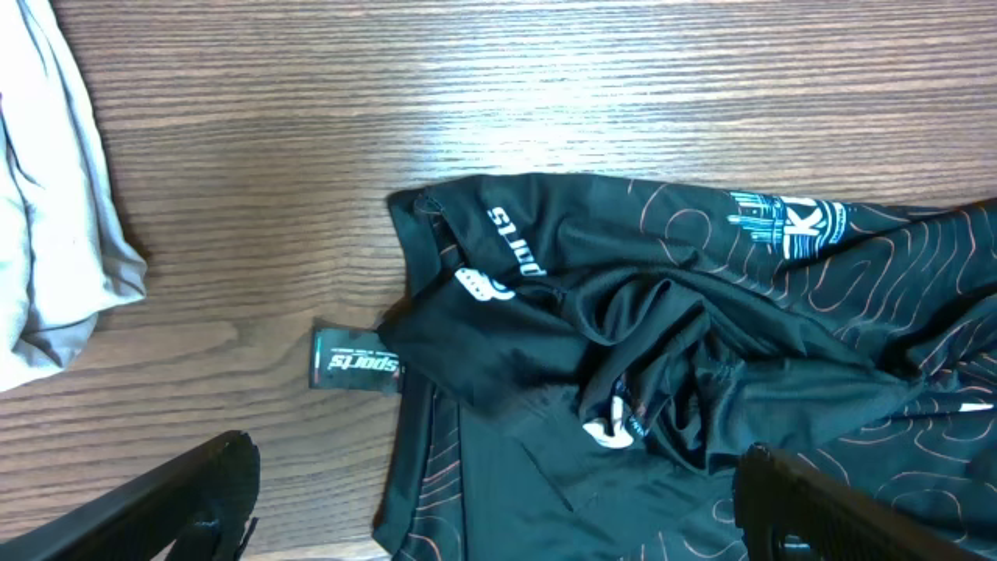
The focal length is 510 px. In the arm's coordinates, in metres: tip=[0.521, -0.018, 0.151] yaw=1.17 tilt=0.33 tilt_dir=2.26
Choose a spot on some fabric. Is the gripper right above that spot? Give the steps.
Fabric: pixel (648, 324)
Going straight down, the gripper lands at: (448, 304)
Error right in the image: about 0.097 m
Error up in the image: about -0.012 m
Image right, in the arm's axes = (cos(yaw), sin(yaw)) = (cos(1.17), sin(1.17)) = (0.390, 0.921)
Image up, in the arm's axes = (-sin(yaw), cos(yaw)) = (-0.921, 0.390)
Move = error right * image right + error up * image up = 0.097 * (0.390, 0.921) + (-0.012) * (-0.921, 0.390) = (0.049, 0.085) m
Target = tip + move = (0.521, -0.018) + (0.049, 0.085) = (0.570, 0.067) m
Distance to move = sqrt(0.049^2 + 0.085^2) = 0.098 m
Lined up (within 0.02 m)? 0.098 >= 0.02, so no
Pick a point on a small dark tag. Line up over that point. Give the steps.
Small dark tag: pixel (354, 365)
Going straight down, the gripper lands at: (448, 304)
Error right in the image: about -0.045 m
Error up in the image: about -0.031 m
Image right, in the arm's axes = (cos(yaw), sin(yaw)) = (cos(1.17), sin(1.17)) = (0.390, 0.921)
Image up, in the arm's axes = (-sin(yaw), cos(yaw)) = (-0.921, 0.390)
Move = error right * image right + error up * image up = -0.045 * (0.390, 0.921) + (-0.031) * (-0.921, 0.390) = (0.011, -0.054) m
Target = tip + move = (0.521, -0.018) + (0.011, -0.054) = (0.532, -0.072) m
Distance to move = sqrt(0.011^2 + (-0.054)^2) = 0.055 m
Already lined up (within 0.02 m)? 0.055 >= 0.02, so no
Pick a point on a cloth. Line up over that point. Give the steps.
Cloth: pixel (70, 264)
Going straight down, the gripper lands at: (448, 304)
Error right in the image: about -0.144 m
Error up in the image: about 0.024 m
Image right, in the arm's axes = (cos(yaw), sin(yaw)) = (cos(1.17), sin(1.17)) = (0.390, 0.921)
Image up, in the arm's axes = (-sin(yaw), cos(yaw)) = (-0.921, 0.390)
Move = error right * image right + error up * image up = -0.144 * (0.390, 0.921) + 0.024 * (-0.921, 0.390) = (-0.078, -0.123) m
Target = tip + move = (0.521, -0.018) + (-0.078, -0.123) = (0.443, -0.141) m
Distance to move = sqrt((-0.078)^2 + (-0.123)^2) = 0.146 m
Already lined up (within 0.02 m)? 0.146 >= 0.02, so no
